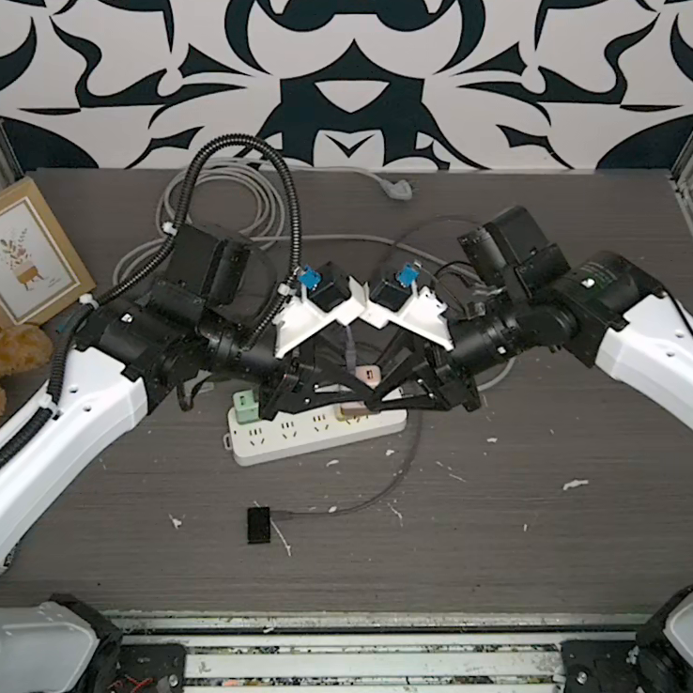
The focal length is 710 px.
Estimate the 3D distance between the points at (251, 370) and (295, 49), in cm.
61.3
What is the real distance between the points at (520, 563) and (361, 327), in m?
0.427
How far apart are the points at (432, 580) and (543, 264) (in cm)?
43.8
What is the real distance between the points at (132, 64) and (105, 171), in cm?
22.5
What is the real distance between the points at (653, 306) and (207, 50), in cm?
77.5
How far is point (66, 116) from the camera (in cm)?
118.0
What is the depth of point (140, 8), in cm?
102.2
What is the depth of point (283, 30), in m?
1.059
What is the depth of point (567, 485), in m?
0.891
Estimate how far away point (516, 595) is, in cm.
81.3
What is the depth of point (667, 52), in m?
1.092
